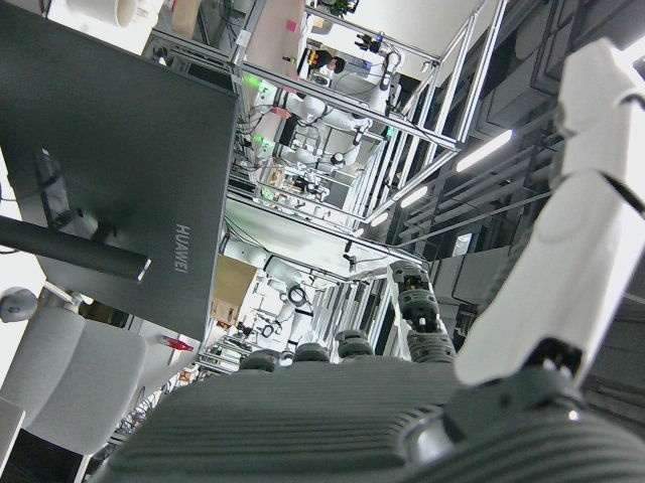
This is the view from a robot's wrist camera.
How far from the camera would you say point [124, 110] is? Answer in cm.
Its depth is about 54.2 centimeters.
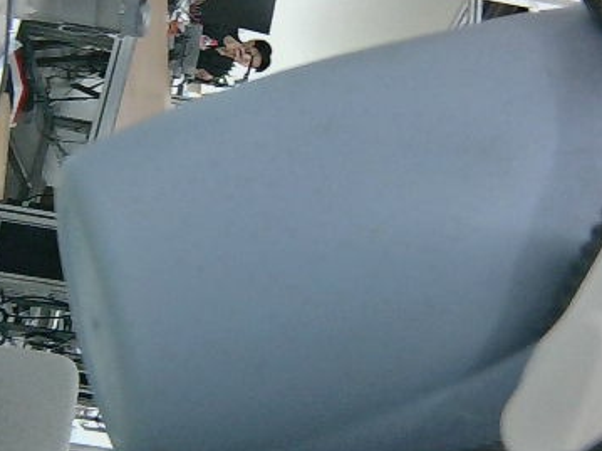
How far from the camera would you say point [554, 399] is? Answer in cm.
Its depth is about 8.5 centimeters.
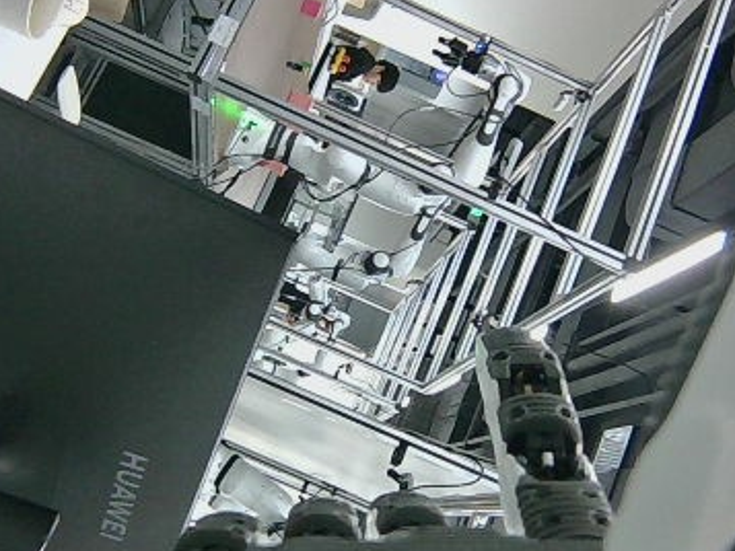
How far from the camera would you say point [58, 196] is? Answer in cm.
Its depth is about 55.0 centimeters.
